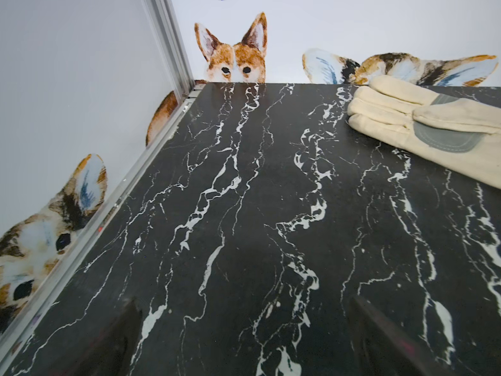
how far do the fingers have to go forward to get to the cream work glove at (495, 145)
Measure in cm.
Still 17.8 cm.
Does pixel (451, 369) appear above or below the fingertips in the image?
Pixel (451, 369) appears below the fingertips in the image.
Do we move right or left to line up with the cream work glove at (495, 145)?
My answer: right.
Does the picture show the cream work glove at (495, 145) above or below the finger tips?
The cream work glove at (495, 145) appears above the finger tips in the picture.
